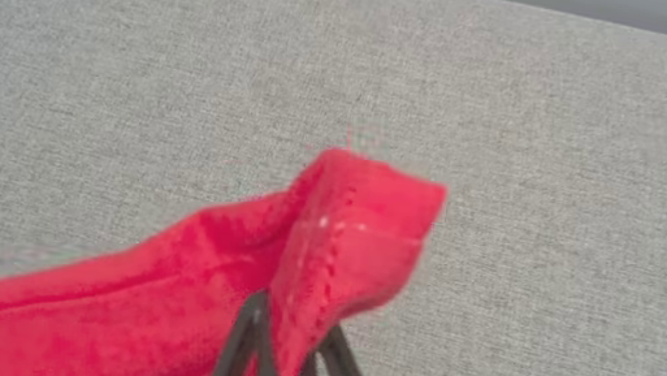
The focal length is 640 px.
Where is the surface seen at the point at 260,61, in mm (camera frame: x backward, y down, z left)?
(-282, -54, 32)

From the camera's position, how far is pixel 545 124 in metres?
0.280

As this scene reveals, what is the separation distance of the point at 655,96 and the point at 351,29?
135 millimetres

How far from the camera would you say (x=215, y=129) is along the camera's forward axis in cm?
26.1

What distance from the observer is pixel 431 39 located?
11.75 inches

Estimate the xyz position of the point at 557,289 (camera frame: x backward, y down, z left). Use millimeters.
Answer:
(-244, 38, -82)

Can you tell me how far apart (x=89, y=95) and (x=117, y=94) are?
0.48 inches

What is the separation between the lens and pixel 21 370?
177 millimetres

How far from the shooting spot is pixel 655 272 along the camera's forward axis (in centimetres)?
25.1

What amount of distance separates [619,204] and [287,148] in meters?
0.133

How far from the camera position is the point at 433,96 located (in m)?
0.281

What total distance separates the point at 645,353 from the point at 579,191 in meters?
0.066

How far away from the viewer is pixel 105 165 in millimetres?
248

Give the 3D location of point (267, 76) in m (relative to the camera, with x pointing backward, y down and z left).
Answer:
(-0.278, -0.048, 0.029)

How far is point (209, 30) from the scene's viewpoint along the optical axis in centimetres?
28.8

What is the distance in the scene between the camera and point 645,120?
28.7 centimetres
